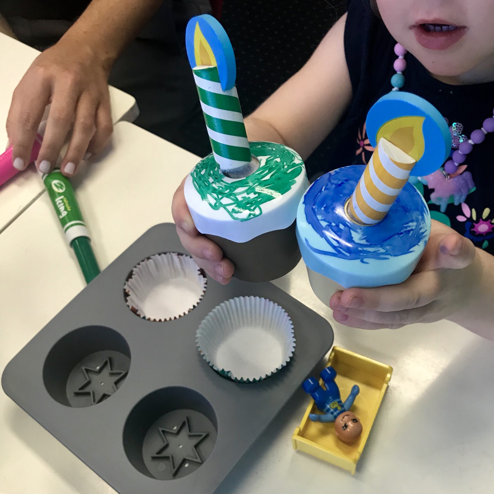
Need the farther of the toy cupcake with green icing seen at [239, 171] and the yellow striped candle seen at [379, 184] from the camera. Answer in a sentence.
The toy cupcake with green icing is further away.
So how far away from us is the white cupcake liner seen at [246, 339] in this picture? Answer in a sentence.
The white cupcake liner seen at [246, 339] sits about 475 mm away.
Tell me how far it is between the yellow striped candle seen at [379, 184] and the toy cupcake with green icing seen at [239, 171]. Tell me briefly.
Around 91 mm.
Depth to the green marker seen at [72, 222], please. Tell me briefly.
Around 512 mm.
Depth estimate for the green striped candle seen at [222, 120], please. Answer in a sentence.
I'd estimate 362 mm.
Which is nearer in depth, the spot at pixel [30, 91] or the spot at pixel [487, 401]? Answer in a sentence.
The spot at pixel [487, 401] is nearer the lens.
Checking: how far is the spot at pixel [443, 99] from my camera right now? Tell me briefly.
About 493 mm.
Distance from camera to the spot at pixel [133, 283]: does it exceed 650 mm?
no
